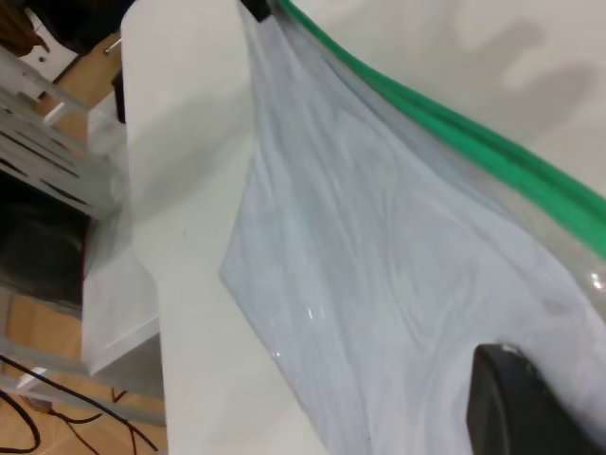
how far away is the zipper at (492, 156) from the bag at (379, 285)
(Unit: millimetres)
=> Approx. 91 millimetres.
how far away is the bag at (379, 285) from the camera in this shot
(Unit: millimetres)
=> Approx. 316 millimetres.
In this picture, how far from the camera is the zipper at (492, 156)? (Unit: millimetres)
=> Approx. 303 millimetres.
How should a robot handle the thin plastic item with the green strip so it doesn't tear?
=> Grip it by its firmer green edge and pull gently, without stretching the thin plastic.
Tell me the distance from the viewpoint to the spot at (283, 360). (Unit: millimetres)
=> Approx. 348 millimetres.
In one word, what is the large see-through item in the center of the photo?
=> Bag
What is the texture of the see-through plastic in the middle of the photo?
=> It is creased and wrinkled, with shiny highlights along its folds.
